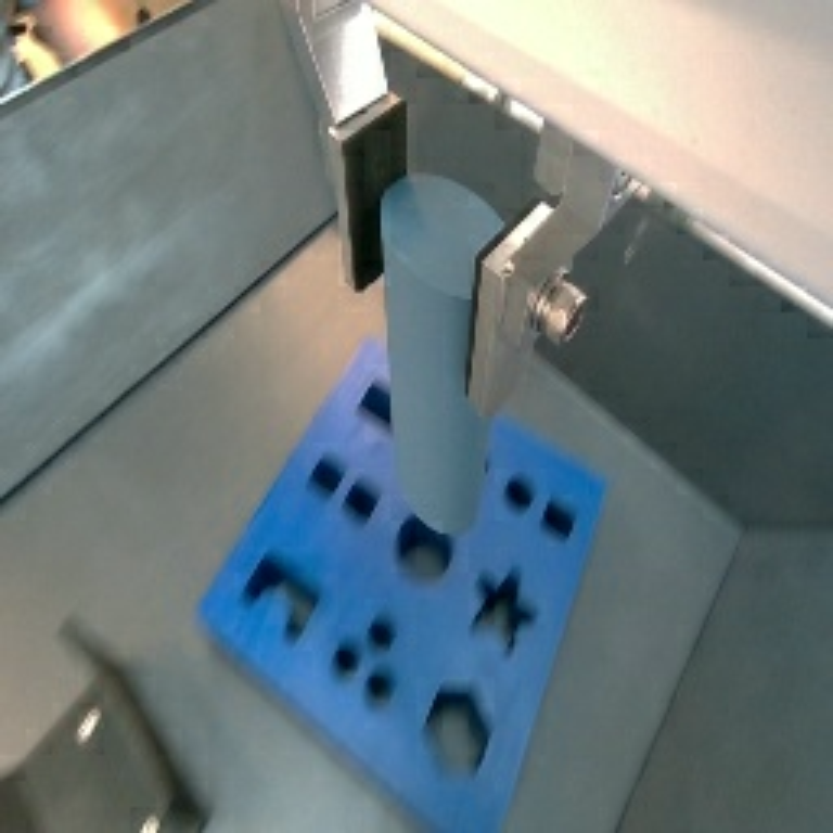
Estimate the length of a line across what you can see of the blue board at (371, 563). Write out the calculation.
Real span ≈ 22.9 cm
Edge pixels: (265, 498), (547, 673)
Apparent span = √((547 − 265)² + (673 − 498)²) = 332 px
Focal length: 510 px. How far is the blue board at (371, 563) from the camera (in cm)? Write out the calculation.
Depth = focal length × real span / apparent span = 510 × 22.9 / 332 = 35.2 cm
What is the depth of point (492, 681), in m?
0.343
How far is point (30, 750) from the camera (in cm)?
36.0
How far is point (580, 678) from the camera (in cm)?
39.1
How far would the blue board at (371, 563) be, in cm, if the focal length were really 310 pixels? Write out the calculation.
Depth = focal length × real span / apparent span = 310 × 22.9 / 332 = 21.4 cm
